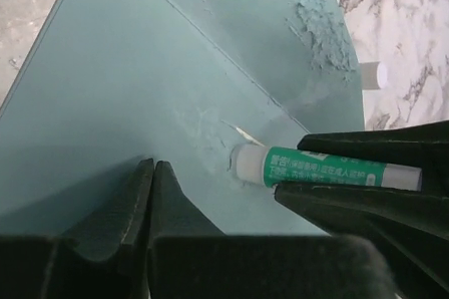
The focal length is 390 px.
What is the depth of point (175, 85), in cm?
16.3
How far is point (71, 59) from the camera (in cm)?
13.2
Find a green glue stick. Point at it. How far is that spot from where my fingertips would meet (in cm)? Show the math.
Where the fingertips would meet: at (154, 170), depth ≈ 14.9 cm
Green glue stick: at (266, 166), depth ≈ 17.5 cm
Forward = object depth - fingertip depth = 17.5 - 14.9 = 2.6 cm
Right of the fingertips ≈ 4.8 cm
Down from the fingertips ≈ 0.2 cm
Straight-line distance = √(forward² + right² + down²) = √(2.6² + 4.8² + 0.2²) = 5.5 cm
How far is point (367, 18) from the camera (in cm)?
30.4
